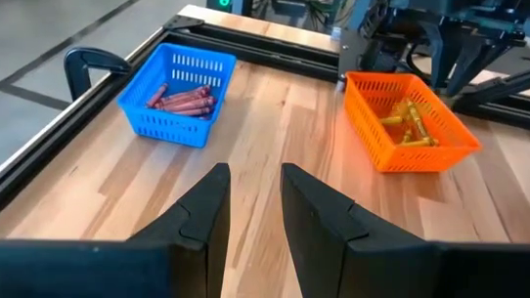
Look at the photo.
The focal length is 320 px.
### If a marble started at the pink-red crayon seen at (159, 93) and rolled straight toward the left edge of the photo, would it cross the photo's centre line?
No.

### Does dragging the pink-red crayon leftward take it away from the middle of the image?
Yes.

